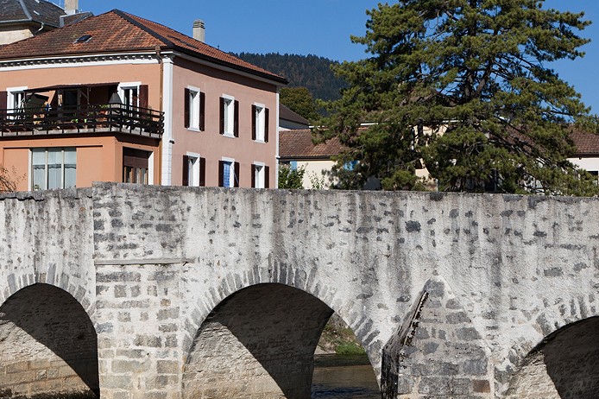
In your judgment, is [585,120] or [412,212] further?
[585,120]

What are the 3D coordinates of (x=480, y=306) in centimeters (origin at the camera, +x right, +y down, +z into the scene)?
(254, 150, 1523)

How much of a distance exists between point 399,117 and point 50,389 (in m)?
12.3

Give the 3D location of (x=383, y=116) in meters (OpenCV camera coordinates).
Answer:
(2.40, -2.38, 31.11)

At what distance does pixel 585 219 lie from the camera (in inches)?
571

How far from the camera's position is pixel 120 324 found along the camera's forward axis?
1895cm

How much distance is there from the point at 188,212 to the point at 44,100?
15.4 m

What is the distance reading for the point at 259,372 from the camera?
2017cm

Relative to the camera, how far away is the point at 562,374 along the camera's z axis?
622 inches

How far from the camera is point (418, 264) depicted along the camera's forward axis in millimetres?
15891

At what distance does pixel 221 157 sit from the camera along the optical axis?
34544 mm

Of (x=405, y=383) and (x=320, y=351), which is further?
(x=320, y=351)

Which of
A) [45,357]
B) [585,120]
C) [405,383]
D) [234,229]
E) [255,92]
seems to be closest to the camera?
[405,383]

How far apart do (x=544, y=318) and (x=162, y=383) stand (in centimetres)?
710

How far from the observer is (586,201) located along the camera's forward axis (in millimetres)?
14521

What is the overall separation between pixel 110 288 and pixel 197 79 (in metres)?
14.9

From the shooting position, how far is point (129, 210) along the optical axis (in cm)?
1896

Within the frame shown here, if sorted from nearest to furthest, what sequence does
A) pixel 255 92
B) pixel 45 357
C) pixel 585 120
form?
pixel 45 357, pixel 585 120, pixel 255 92

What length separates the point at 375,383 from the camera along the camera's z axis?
26.9 metres

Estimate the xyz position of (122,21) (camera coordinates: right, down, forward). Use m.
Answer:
(-5.61, -5.63, 34.38)

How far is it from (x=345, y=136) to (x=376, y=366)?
17.7 metres

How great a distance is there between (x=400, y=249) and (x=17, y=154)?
18303mm

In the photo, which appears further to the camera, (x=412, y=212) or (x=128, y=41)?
(x=128, y=41)
